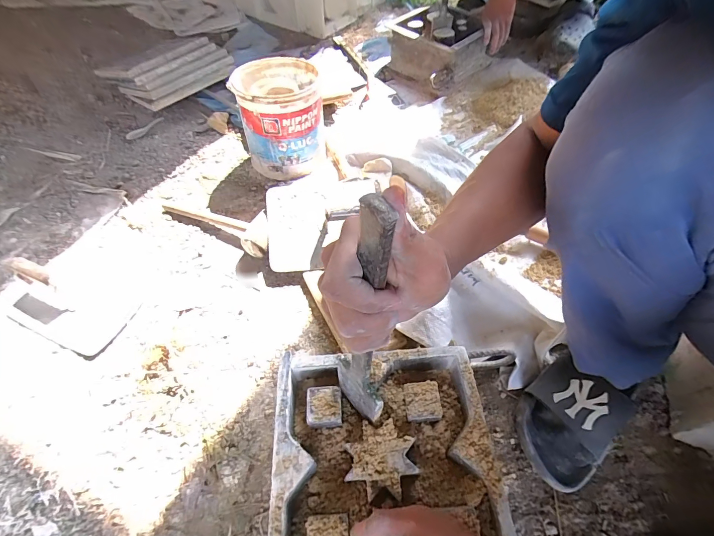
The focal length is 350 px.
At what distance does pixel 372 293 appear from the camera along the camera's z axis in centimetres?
20.1

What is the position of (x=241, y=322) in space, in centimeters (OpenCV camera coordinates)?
(-19.9, 9.4, 59.7)

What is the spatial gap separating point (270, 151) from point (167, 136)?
0.357 metres

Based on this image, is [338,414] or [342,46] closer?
[338,414]

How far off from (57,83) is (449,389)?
1.320 metres

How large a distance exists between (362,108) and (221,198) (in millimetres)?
465

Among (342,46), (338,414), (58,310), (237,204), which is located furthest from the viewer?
(342,46)

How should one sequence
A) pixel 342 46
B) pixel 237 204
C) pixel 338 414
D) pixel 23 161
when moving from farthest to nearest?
pixel 342 46, pixel 23 161, pixel 237 204, pixel 338 414

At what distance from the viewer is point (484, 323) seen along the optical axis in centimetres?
58.7

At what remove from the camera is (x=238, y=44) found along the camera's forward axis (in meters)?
1.126

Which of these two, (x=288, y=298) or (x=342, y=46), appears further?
(x=342, y=46)

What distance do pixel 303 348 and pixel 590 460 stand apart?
0.420 m

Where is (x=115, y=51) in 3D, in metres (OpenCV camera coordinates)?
(-0.737, -0.660, 1.063)

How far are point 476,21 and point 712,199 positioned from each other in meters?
1.115

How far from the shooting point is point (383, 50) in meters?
1.173

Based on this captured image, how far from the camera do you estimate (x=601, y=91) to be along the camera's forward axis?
0.202 metres

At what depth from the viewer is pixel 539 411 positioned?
0.483 meters

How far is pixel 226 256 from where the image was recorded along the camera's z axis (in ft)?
2.216

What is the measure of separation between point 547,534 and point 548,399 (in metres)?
0.157

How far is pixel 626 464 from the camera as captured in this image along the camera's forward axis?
46.8 centimetres

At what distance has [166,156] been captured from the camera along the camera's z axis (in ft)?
2.767

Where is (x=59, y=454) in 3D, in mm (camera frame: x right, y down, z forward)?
(-413, 258, 482)

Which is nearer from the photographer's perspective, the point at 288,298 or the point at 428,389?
the point at 428,389
